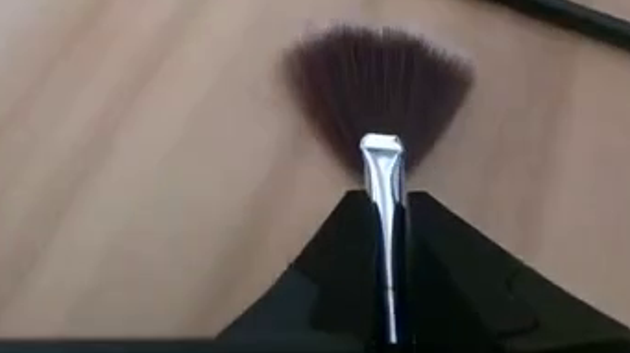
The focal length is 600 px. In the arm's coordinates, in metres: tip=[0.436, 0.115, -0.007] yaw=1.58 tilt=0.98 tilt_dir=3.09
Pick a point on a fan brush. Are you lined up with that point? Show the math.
Fan brush: at (377, 97)
Spot straight below the gripper: (390, 224)
Offset right in the image ≈ -0.002 m
Offset up in the image ≈ 0.026 m
Image right, in the arm's axes = (cos(yaw), sin(yaw)) = (cos(1.58), sin(1.58)) = (-0.009, 1.000)
Image up, in the arm's axes = (-sin(yaw), cos(yaw)) = (-1.000, -0.009)
Move = offset right · image right + offset up · image up = -0.002 · (-0.009, 1.000) + 0.026 · (-1.000, -0.009) = (-0.026, -0.002) m
Target = tip + move = (0.436, 0.115) + (-0.026, -0.002) = (0.410, 0.113) m
Length of the move = √((-0.026)² + (-0.002)²) = 0.026 m
Lined up (within 0.02 m)? 0.026 ≥ 0.02, so no
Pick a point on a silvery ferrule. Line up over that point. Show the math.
Silvery ferrule: at (381, 174)
Spot straight below the gripper: (390, 224)
Offset right in the image ≈ -0.002 m
Offset up in the image ≈ 0.008 m
Image right, in the arm's axes = (cos(yaw), sin(yaw)) = (cos(1.58), sin(1.58)) = (-0.009, 1.000)
Image up, in the arm's axes = (-sin(yaw), cos(yaw)) = (-1.000, -0.009)
Move = offset right · image right + offset up · image up = -0.002 · (-0.009, 1.000) + 0.008 · (-1.000, -0.009) = (-0.008, -0.002) m
Target = tip + move = (0.436, 0.115) + (-0.008, -0.002) = (0.428, 0.113) m
Length of the move = √((-0.008)² + (-0.002)²) = 0.008 m
Lined up to begin with (within 0.02 m)? 0.008 < 0.02, so yes
